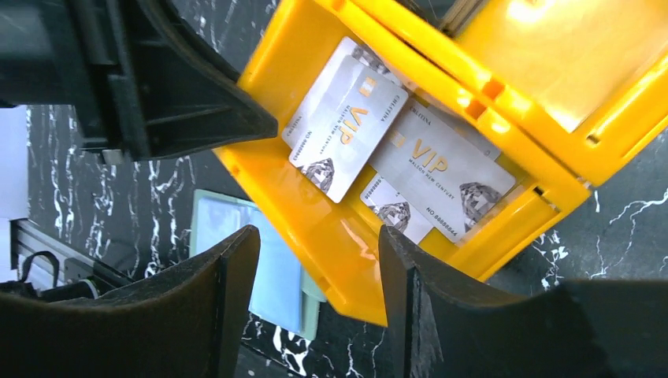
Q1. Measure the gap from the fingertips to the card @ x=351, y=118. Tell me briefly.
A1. The fingertips are 10.0 centimetres from the card @ x=351, y=118.

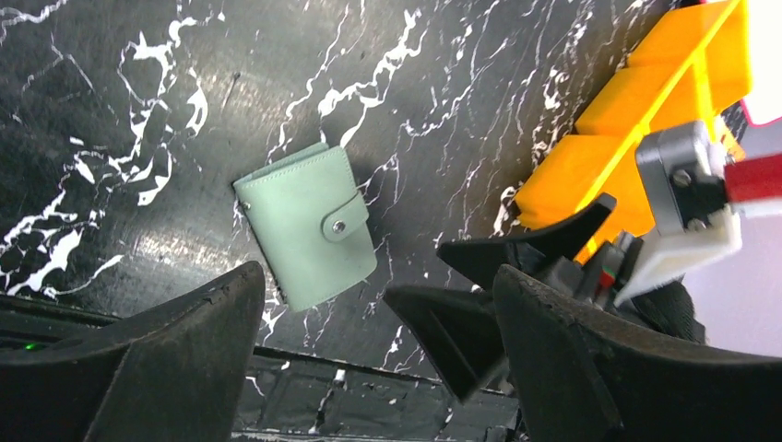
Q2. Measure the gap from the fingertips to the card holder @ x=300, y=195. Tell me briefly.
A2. The fingertips are 13.8 centimetres from the card holder.

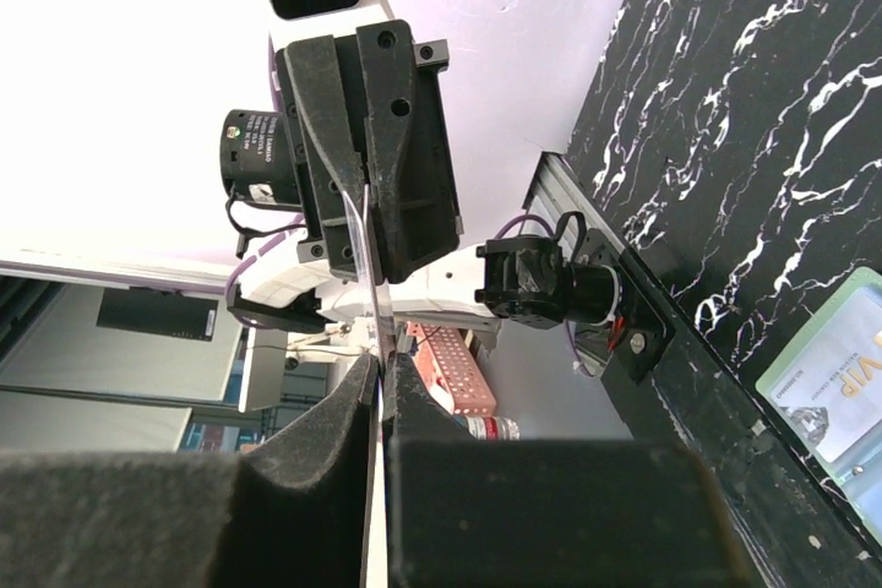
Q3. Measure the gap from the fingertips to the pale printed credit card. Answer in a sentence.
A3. The fingertips are 29.8 centimetres from the pale printed credit card.

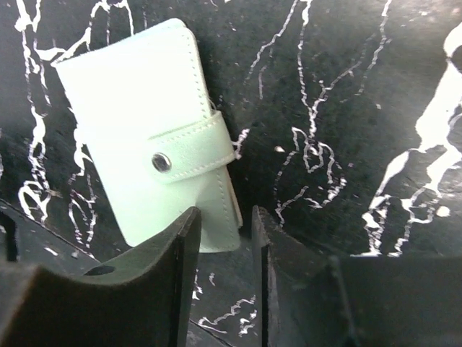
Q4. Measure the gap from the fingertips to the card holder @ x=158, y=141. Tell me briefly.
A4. The fingertips are 4.5 centimetres from the card holder.

